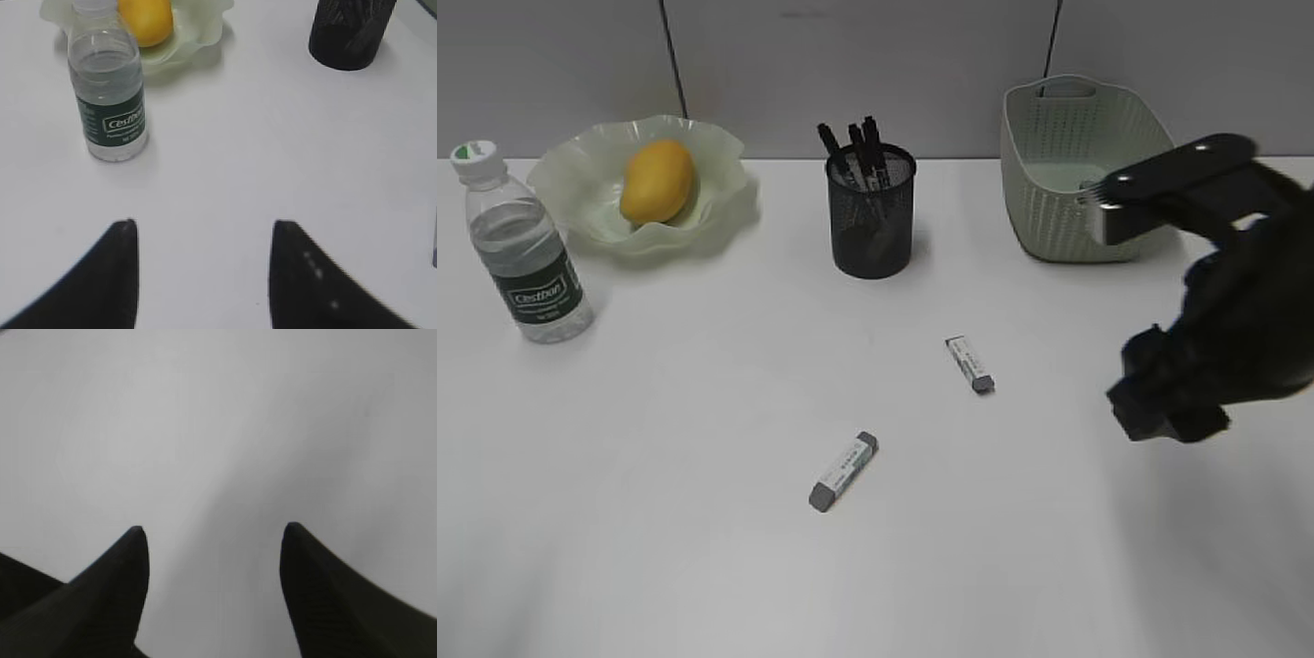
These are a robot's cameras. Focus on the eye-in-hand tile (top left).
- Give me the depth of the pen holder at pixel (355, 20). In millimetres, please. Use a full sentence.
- Seen from the camera, the pen holder at pixel (355, 20) lies at a depth of 478 mm.
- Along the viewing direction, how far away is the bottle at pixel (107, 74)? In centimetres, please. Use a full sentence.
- In this image, the depth of the bottle at pixel (107, 74) is roughly 34.0 cm.
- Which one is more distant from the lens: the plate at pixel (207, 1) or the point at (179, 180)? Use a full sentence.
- Of the plate at pixel (207, 1) and the point at (179, 180), the more distant from the viewpoint is the plate at pixel (207, 1).
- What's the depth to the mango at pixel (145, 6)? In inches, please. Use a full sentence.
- From where the picture was taken, the mango at pixel (145, 6) is about 19.5 in away.
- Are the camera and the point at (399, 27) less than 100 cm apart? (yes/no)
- yes
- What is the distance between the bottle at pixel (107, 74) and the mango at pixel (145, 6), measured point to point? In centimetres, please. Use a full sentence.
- The estimated distance from the mango at pixel (145, 6) to the bottle at pixel (107, 74) is 18.6 cm.
